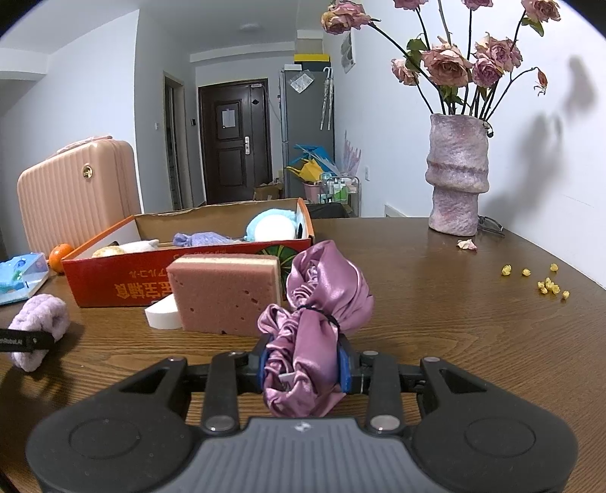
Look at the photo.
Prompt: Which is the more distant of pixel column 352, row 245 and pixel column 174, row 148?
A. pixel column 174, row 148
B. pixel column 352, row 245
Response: A

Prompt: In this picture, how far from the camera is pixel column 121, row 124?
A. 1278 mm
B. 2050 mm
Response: B

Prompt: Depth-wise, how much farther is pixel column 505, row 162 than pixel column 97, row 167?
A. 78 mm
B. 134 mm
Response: B

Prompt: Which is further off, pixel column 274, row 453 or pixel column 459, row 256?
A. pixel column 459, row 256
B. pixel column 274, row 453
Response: A

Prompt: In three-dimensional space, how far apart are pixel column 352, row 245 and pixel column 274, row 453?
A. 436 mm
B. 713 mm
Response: A

